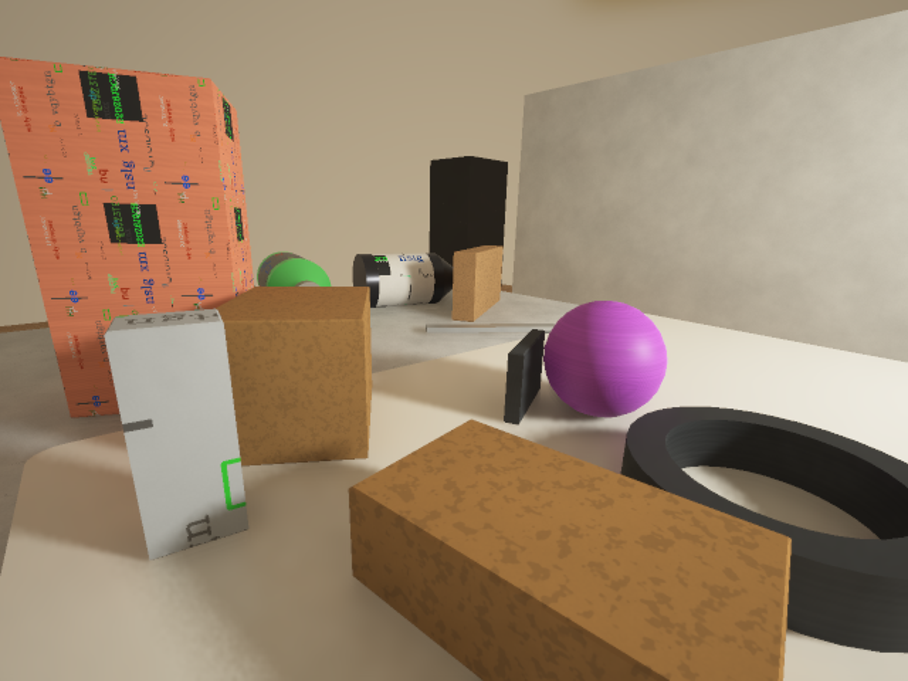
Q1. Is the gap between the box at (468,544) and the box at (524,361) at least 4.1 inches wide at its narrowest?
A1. Nope.

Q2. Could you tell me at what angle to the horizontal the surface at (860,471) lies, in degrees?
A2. About 90 deg.

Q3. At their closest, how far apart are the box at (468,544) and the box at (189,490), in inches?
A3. About 1.8 inches.

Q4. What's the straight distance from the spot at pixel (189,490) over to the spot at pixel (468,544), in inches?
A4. About 3.8 inches.

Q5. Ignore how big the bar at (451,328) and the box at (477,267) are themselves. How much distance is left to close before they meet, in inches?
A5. About 1.4 inches.

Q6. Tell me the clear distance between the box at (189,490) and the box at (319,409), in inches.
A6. About 0.9 inches.

